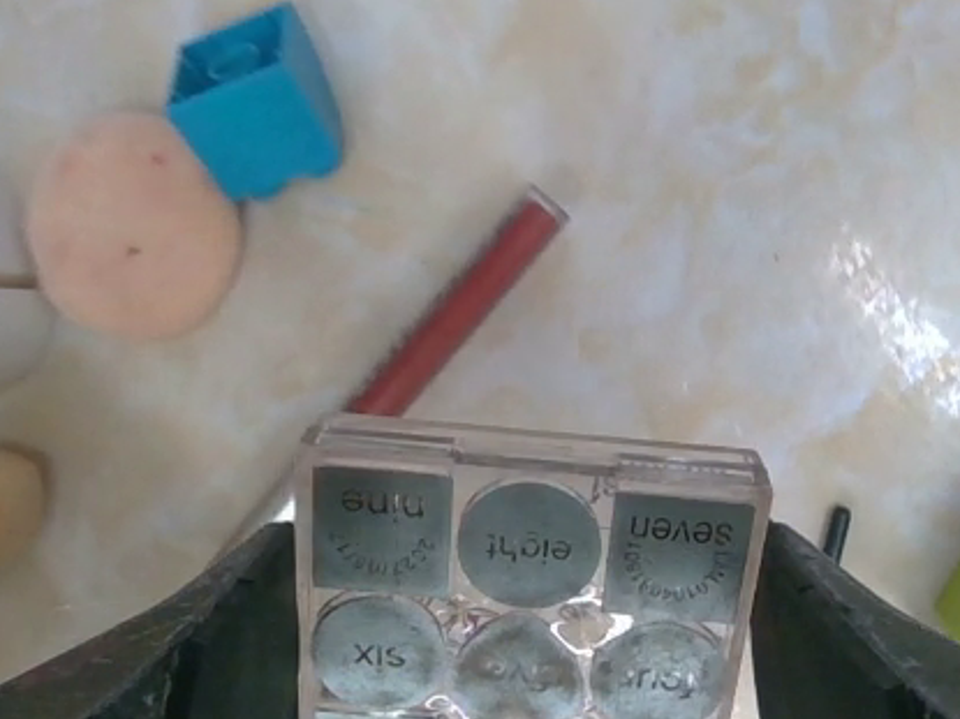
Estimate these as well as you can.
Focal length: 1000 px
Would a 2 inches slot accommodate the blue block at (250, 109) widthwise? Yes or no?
yes
